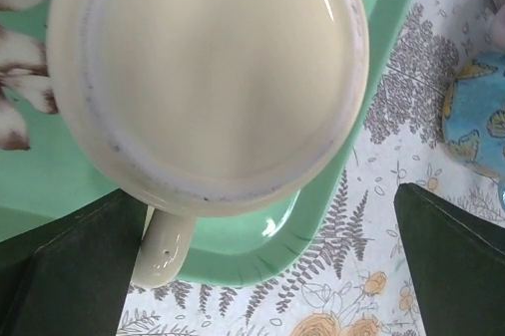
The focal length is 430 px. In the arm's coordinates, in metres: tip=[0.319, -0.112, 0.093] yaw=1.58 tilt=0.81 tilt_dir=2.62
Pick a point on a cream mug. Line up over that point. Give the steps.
Cream mug: pixel (208, 31)
Where the gripper would land: (202, 143)
Offset right in the image ≈ -0.031 m
Offset up in the image ≈ 0.051 m
Image right, in the arm's axes = (cos(yaw), sin(yaw)) = (cos(1.58), sin(1.58)) = (-0.009, 1.000)
Image up, in the arm's axes = (-sin(yaw), cos(yaw)) = (-1.000, -0.009)
Move = offset right × image right + offset up × image up = -0.031 × (-0.009, 1.000) + 0.051 × (-1.000, -0.009) = (-0.051, -0.031) m
Goal = tip + move = (0.319, -0.112) + (-0.051, -0.031) = (0.268, -0.143) m
Length of the move = √((-0.051)² + (-0.031)²) = 0.060 m
Already lined up (within 0.02 m)? 0.060 ≥ 0.02, so no
